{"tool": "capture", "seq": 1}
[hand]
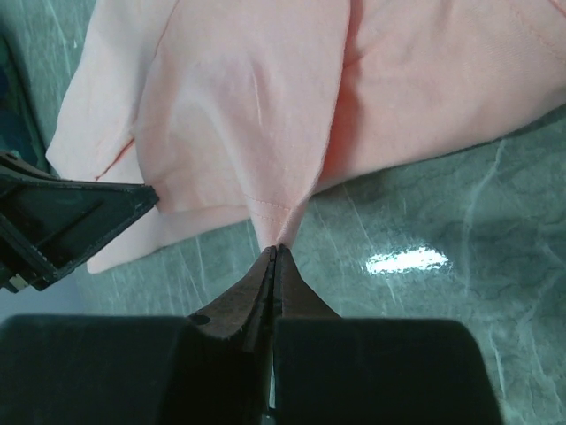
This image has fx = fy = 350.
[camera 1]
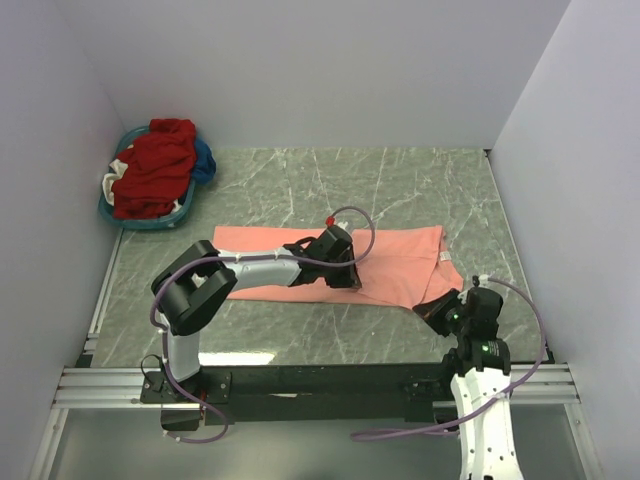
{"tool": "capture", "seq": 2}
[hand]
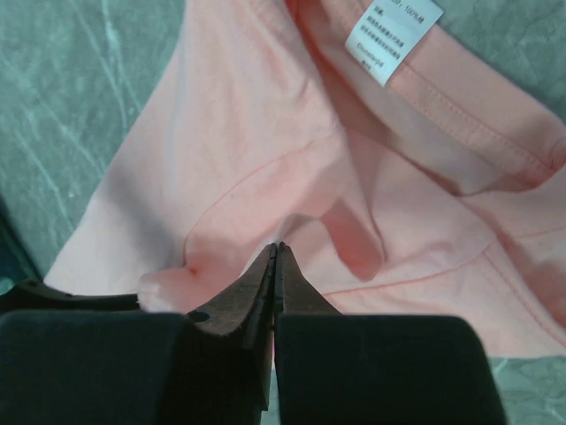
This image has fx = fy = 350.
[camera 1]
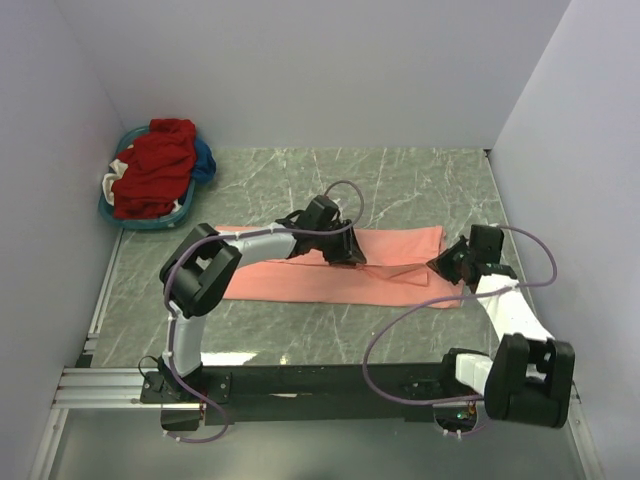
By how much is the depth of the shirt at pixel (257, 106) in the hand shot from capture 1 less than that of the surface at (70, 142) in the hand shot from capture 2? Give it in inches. 7.6
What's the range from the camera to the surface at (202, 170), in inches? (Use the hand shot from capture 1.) 9.1
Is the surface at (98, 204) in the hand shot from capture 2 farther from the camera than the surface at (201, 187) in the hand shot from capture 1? Yes
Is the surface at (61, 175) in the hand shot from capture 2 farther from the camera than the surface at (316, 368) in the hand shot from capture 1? Yes
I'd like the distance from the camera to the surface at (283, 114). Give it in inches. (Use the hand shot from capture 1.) 6.4
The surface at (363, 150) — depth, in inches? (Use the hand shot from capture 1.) 5.7
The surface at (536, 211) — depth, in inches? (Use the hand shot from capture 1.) 4.6
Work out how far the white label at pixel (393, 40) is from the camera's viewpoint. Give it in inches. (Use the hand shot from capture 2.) 5.5
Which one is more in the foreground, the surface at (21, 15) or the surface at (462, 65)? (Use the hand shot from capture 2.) surface at (462, 65)
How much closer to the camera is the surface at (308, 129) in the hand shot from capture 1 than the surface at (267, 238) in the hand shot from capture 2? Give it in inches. 2.7
